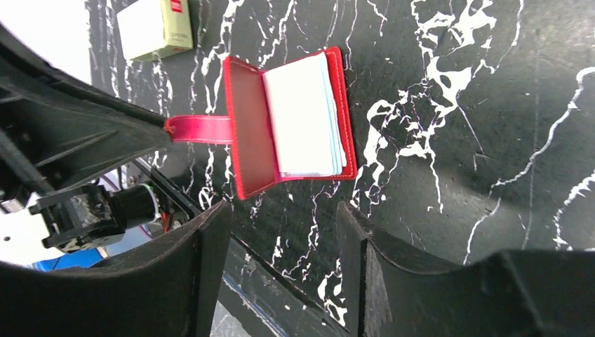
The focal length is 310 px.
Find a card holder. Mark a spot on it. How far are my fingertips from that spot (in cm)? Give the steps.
Where the fingertips would meet: at (281, 207), depth ~ 14.9 cm
Card holder: at (241, 130), depth ~ 22.5 cm
Forward = object depth - fingertip depth = 22.5 - 14.9 = 7.6 cm
Right of the fingertips ~ -3.4 cm
Down from the fingertips ~ -4.8 cm
Distance = sqrt(forward**2 + right**2 + down**2) = sqrt(7.6**2 + (-3.4)**2 + (-4.8)**2) = 9.6 cm
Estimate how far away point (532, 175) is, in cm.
17.4
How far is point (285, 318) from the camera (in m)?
0.354
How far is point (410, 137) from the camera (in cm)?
21.4
